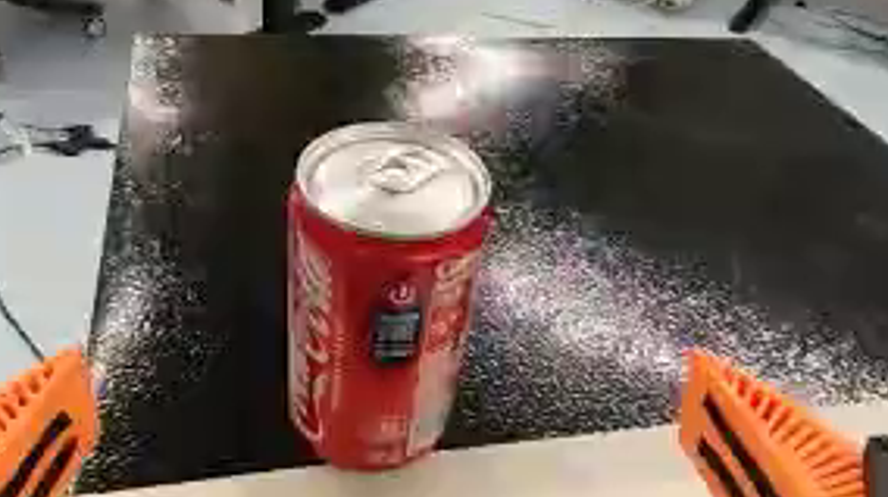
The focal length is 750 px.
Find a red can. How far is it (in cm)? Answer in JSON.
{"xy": [389, 198], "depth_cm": 20.4}
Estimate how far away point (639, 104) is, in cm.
49.5
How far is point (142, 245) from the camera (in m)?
0.350
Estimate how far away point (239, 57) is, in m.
0.505
